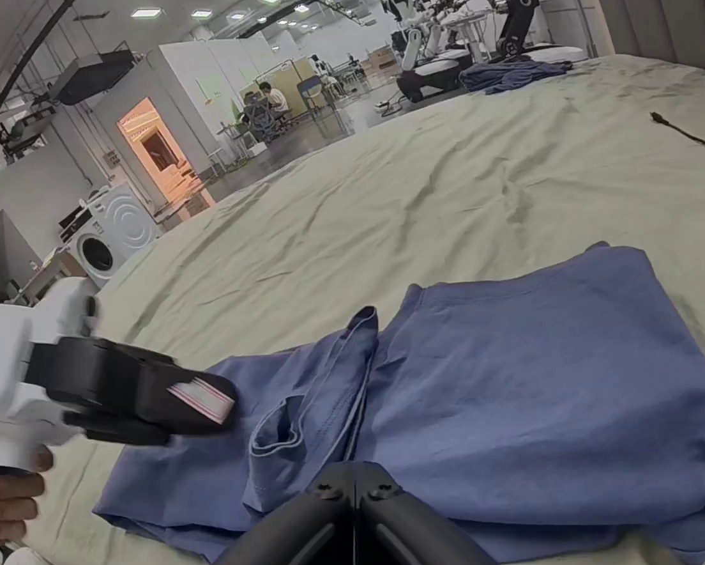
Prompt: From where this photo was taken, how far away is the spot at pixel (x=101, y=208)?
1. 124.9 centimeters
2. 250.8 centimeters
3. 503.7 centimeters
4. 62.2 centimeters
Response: 2

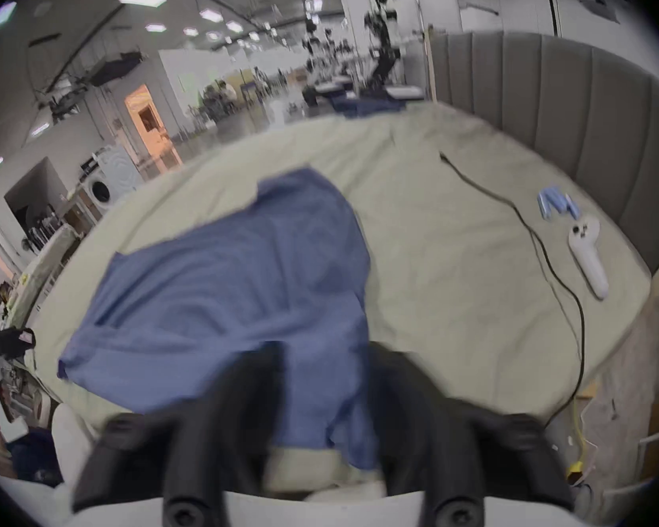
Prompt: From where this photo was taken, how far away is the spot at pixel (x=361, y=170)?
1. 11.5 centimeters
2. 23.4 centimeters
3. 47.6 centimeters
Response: 3

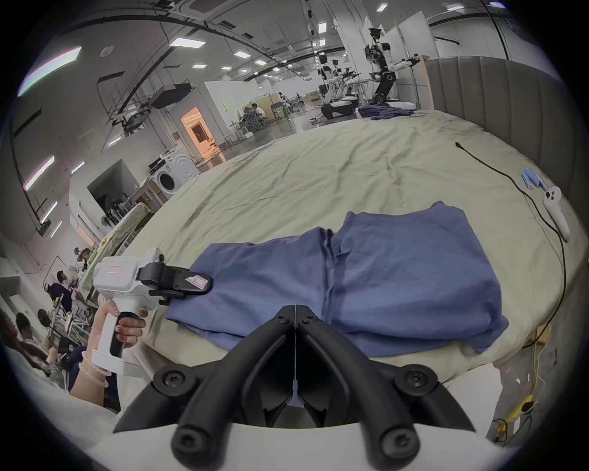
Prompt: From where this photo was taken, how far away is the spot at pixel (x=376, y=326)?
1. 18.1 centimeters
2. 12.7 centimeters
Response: 2

